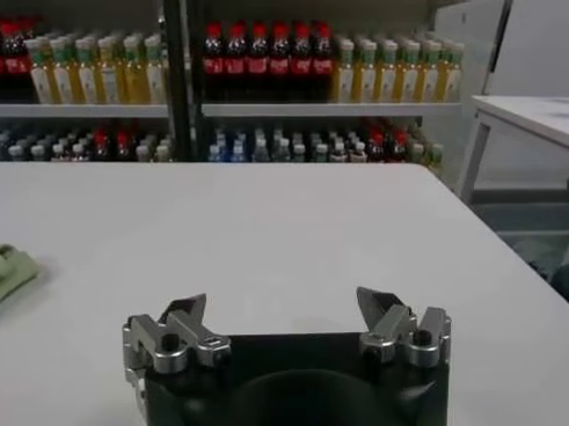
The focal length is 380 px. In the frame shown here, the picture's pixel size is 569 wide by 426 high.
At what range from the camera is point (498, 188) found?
2210mm

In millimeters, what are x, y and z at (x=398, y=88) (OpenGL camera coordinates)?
(381, 418, -1284)

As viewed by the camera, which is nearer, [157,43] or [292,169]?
[292,169]

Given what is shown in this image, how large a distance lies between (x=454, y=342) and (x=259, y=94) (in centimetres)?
111.9

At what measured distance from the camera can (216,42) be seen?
1.189m

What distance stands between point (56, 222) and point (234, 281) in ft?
0.785

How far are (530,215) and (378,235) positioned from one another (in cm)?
210.5

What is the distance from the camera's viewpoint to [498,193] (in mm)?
2219

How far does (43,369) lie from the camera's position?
261 mm

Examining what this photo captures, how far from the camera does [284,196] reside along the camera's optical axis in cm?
51.5

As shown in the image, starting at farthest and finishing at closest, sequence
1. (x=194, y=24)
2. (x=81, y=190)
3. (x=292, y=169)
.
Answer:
(x=194, y=24), (x=292, y=169), (x=81, y=190)

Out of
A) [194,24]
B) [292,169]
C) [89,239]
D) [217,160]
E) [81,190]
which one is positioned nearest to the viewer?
[89,239]

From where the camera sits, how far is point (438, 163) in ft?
4.572

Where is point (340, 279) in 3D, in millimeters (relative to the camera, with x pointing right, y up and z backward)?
(53, -63, -363)

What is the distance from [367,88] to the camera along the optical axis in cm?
127.5

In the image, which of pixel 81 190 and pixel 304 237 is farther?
pixel 81 190

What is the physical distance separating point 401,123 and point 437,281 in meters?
1.323

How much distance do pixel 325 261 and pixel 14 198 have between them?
0.409 meters

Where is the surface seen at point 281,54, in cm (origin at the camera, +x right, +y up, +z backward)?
(-1.2, 51.1, -122.5)

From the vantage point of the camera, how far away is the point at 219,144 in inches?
54.13

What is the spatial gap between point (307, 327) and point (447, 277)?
0.156m

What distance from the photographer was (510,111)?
38.50 inches
